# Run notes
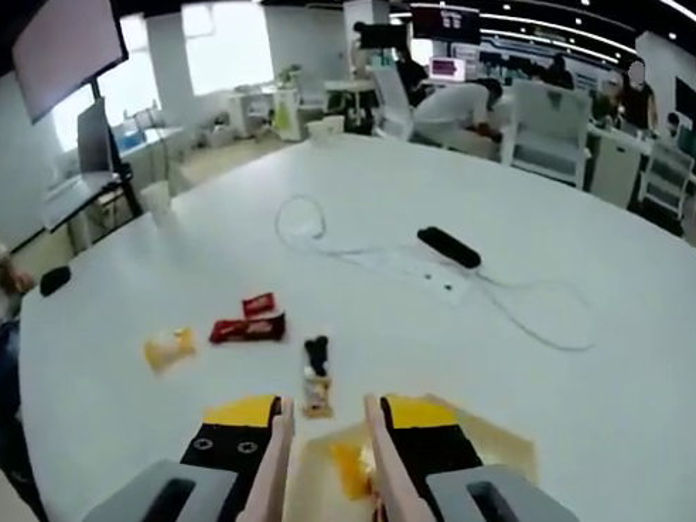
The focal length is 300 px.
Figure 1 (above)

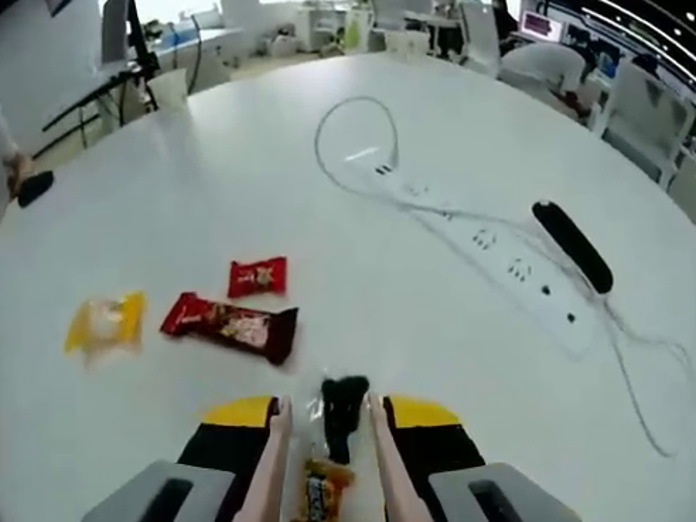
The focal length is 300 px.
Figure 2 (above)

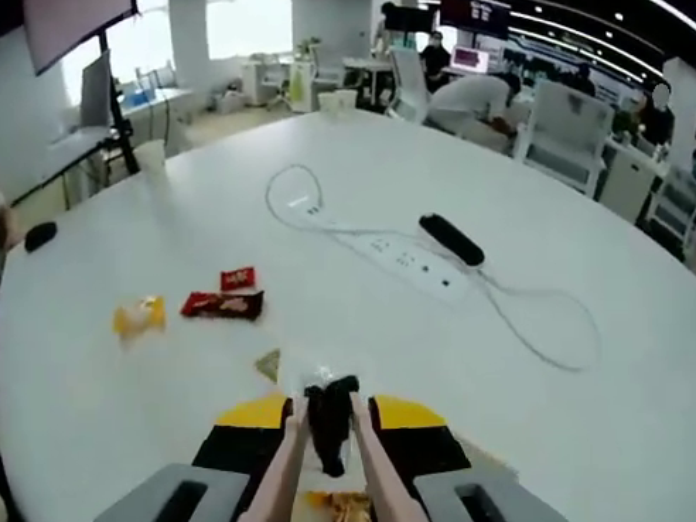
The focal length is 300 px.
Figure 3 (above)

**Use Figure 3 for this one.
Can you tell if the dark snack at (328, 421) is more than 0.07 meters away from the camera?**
Yes

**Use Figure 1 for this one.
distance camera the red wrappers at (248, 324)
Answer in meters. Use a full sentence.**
Seen from the camera, the red wrappers at (248, 324) lie at a depth of 0.338 meters.

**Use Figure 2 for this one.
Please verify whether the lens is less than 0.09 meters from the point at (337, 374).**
No

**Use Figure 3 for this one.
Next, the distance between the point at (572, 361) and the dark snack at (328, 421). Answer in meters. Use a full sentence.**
The direct distance between the point at (572, 361) and the dark snack at (328, 421) works out to 0.309 meters.

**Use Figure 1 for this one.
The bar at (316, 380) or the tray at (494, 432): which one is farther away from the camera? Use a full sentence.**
From the camera's viewpoint, the farther of the bar at (316, 380) and the tray at (494, 432) is the bar.

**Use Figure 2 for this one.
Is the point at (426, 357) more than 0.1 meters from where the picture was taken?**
Yes

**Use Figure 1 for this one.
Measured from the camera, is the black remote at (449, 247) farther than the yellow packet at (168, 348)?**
Yes

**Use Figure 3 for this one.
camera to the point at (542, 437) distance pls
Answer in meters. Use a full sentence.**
The distance from the camera to the point at (542, 437) is 0.204 meters.

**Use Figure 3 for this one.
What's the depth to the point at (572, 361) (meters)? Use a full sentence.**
The photo places the point at (572, 361) at a depth of 0.264 meters.

